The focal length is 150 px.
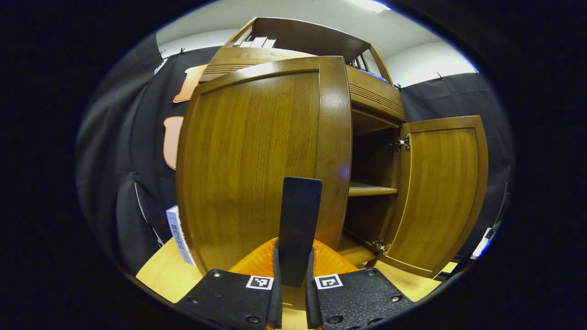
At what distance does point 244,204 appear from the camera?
0.509 feet

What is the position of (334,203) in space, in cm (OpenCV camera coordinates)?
(4.0, 3.9, 13.1)

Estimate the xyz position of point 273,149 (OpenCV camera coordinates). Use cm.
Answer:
(-2.0, -2.1, 15.0)

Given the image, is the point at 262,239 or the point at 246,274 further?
the point at 262,239

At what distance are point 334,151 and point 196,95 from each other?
25.6 centimetres

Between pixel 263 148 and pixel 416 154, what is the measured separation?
1.290 ft

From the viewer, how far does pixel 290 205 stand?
10.4cm

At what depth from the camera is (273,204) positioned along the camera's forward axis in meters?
0.15

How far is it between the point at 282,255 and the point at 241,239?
0.08 m

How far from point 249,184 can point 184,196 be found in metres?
0.14

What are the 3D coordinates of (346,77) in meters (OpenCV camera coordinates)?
(0.062, -0.116, 0.130)

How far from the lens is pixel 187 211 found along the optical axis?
19.0 centimetres

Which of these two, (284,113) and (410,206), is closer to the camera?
(284,113)

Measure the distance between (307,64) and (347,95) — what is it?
7.9 centimetres

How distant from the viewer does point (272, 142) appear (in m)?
0.15

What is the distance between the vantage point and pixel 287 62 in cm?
15.2

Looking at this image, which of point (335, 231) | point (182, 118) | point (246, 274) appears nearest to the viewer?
point (246, 274)

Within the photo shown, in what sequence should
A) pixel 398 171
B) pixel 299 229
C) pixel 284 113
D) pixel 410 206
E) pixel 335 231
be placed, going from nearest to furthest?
1. pixel 299 229
2. pixel 335 231
3. pixel 284 113
4. pixel 410 206
5. pixel 398 171

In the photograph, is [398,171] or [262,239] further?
[398,171]

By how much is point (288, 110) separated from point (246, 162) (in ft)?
0.26

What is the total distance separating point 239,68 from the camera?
237 mm

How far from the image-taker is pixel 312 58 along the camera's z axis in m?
0.14

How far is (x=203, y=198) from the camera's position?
176 mm
